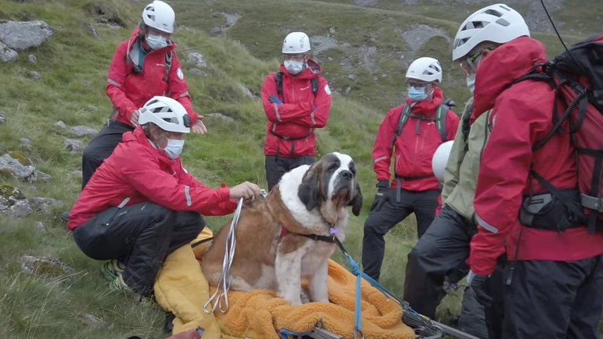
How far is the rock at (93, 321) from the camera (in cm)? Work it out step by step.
Endpoints: (81, 315), (104, 323)
Actual span ~ 19.9 cm
Span in the image = sqrt((104 - 81)**2 + (323 - 315)**2) = 24 px
Focal length ~ 590 px
Distance = focal length * actual span / span in the image = 590 * 19.9 / 24 = 489.2 cm
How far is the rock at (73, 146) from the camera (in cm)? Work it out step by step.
Endpoints: (64, 145), (84, 145)
Actual span ~ 33.2 cm
Span in the image = 84 - 64 = 20 px
Distance = focal length * actual span / span in the image = 590 * 33.2 / 20 = 979.4 cm
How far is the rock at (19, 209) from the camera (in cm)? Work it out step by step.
Endpoints: (9, 209), (32, 209)
Actual span ~ 24.3 cm
Span in the image = 32 - 9 = 23 px
Distance = focal length * actual span / span in the image = 590 * 24.3 / 23 = 623.3 cm
